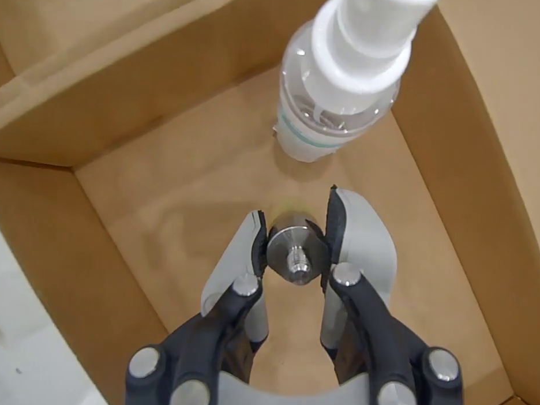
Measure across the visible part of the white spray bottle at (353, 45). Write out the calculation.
True size: about 2.8 cm
Edge pixels: (316, 15), (399, 82)
Size in pixels = sqrt((399 - 316)^2 + (82 - 15)^2) = 107 px
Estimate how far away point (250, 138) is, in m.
0.181
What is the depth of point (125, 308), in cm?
15.8
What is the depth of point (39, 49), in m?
0.164
